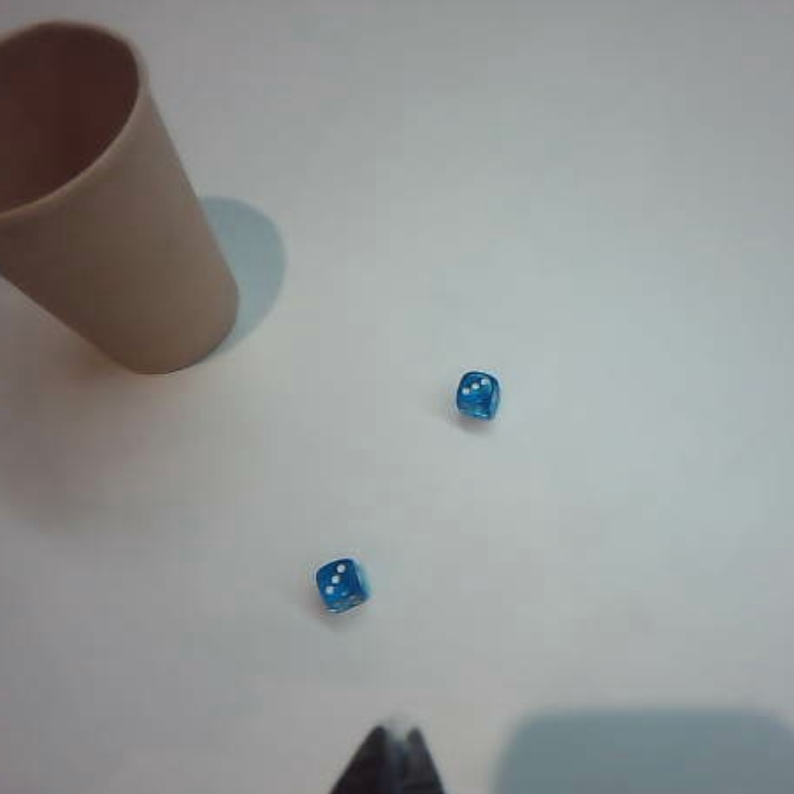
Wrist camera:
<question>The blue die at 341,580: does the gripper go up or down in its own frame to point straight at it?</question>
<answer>Down.</answer>
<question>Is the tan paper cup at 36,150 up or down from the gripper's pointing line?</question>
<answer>Up.</answer>
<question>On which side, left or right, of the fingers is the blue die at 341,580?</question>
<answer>Left.</answer>
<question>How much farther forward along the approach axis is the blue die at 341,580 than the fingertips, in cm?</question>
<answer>11.0 centimeters.</answer>
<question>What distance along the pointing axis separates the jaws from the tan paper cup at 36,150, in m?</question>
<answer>0.200 meters.</answer>
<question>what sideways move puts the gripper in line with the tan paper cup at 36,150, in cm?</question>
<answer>13.5 centimeters left.</answer>
